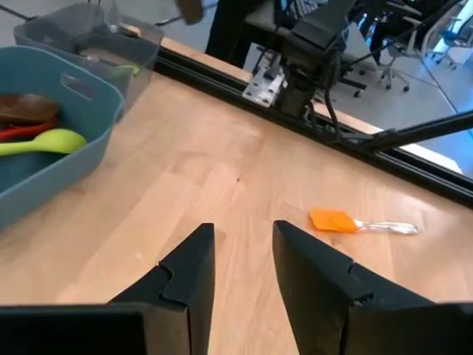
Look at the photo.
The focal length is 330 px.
Prompt: How would you describe where the wooden spoon at [28, 108] is, relative to the fingers, on all three gripper axes, in m?
Response: left 0.199, up 0.006 and forward 0.244

Prompt: Horizontal alignment with the green spoon at [60, 141] requires moving which way, left or right?
Response: left

Prompt: Tell me the along-axis distance from the gripper's tips to the green spoon at [60, 141]. (Unit: m) Digits only.
Response: 0.218

